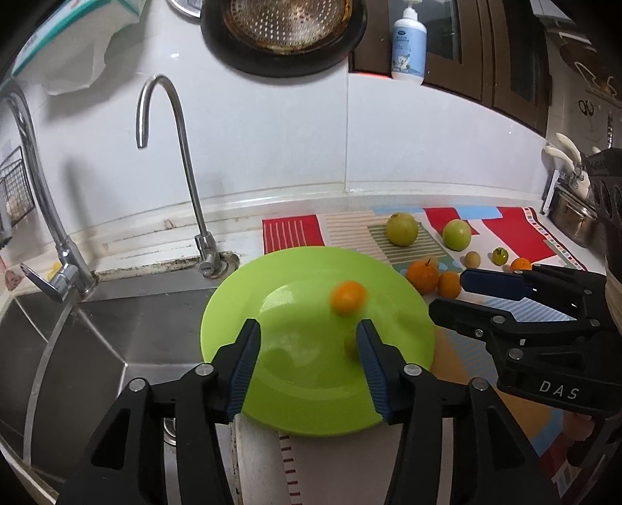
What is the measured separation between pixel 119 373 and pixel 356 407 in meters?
0.49

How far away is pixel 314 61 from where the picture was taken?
0.23 metres

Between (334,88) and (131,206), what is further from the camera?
(131,206)

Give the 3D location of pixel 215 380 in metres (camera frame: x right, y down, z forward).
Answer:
(-0.033, 0.041, 0.073)

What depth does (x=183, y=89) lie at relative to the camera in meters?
0.24

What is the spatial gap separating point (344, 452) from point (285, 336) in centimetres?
11.7

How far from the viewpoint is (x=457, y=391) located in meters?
0.07

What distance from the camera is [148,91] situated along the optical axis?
0.342 feet

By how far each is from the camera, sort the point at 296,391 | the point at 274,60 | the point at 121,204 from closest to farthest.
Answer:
the point at 296,391
the point at 274,60
the point at 121,204

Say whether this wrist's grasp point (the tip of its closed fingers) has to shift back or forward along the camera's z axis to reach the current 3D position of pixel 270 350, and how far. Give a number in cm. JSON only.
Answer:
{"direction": "forward", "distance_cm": 7.0}

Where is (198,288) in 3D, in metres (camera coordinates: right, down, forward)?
(-0.150, 0.034, 0.300)

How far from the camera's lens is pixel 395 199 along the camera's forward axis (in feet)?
1.30

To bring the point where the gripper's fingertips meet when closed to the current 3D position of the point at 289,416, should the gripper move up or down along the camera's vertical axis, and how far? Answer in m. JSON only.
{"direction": "down", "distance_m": 0.072}

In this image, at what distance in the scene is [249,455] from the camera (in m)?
0.13

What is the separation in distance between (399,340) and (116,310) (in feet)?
1.34

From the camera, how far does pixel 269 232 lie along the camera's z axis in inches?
13.65

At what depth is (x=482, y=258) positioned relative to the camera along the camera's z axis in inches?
12.22

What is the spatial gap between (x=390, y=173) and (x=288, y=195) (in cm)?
18.4

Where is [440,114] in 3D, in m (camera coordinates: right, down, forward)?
(0.236, -0.267, 0.315)

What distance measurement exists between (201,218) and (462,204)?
0.49 metres

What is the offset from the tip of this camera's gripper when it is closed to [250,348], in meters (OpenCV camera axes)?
(-0.026, 0.003, -0.030)

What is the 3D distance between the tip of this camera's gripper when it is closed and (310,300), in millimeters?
119

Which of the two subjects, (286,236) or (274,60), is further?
(286,236)

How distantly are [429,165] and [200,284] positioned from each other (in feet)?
1.44

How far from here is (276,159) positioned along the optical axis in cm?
33.7

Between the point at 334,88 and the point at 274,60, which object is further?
the point at 334,88

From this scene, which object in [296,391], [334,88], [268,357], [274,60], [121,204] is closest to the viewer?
[296,391]
